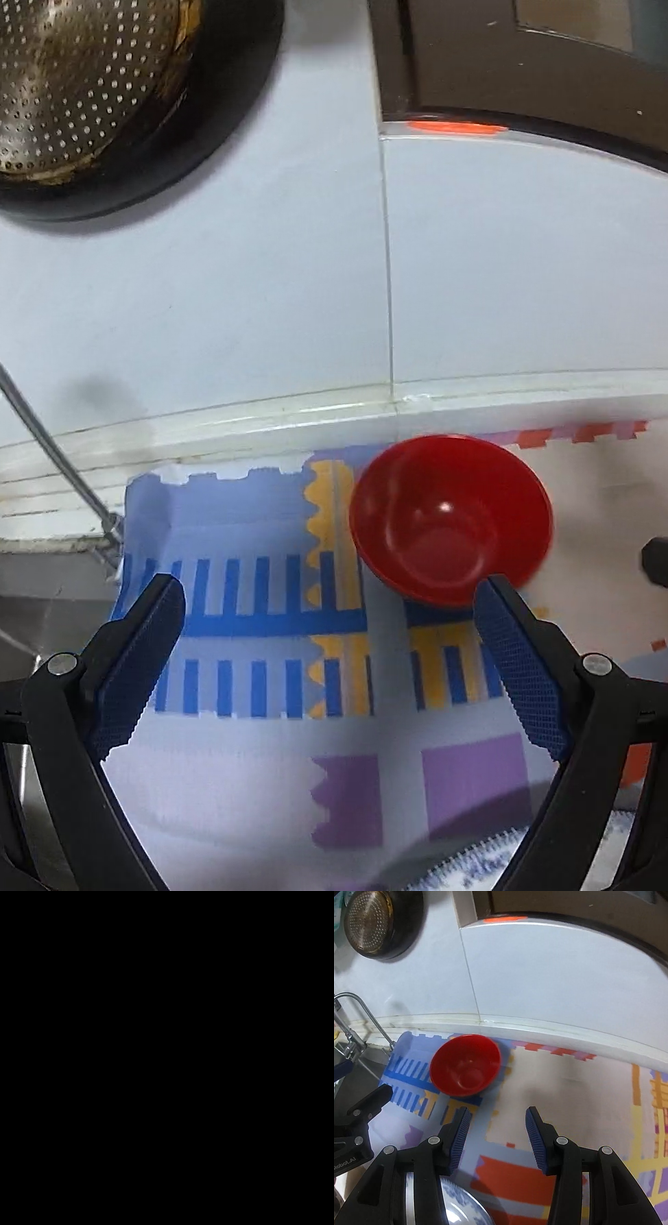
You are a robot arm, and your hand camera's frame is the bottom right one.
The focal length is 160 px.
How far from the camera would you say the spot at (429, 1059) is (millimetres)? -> 336 millimetres.
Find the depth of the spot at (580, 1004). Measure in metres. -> 0.238 metres.
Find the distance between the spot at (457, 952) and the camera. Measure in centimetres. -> 21.3 centimetres.
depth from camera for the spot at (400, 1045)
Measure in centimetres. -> 34.5 centimetres.
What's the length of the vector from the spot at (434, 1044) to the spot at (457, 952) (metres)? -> 0.218 metres.
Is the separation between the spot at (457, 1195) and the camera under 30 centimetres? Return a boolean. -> True
